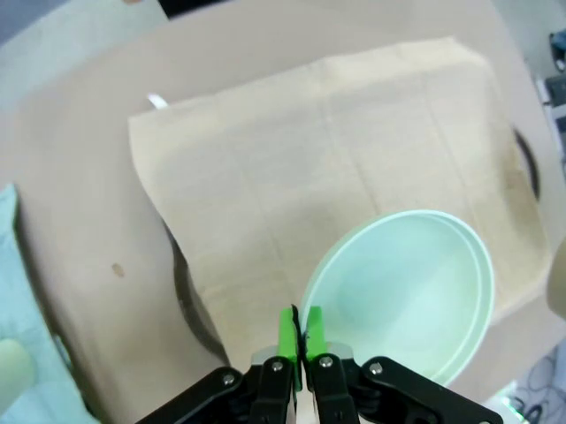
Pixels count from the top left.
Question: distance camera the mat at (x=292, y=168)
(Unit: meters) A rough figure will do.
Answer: I'd estimate 0.27 meters.

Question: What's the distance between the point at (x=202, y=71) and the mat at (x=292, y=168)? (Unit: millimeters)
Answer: roughly 137 millimeters

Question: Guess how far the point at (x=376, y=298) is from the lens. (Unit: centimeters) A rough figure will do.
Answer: 16 centimeters from the camera.

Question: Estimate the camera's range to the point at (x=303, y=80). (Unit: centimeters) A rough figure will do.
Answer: About 28 centimeters.

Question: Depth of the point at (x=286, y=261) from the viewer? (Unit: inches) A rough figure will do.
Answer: Looks like 10 inches.

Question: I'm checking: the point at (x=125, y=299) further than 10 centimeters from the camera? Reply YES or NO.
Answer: YES

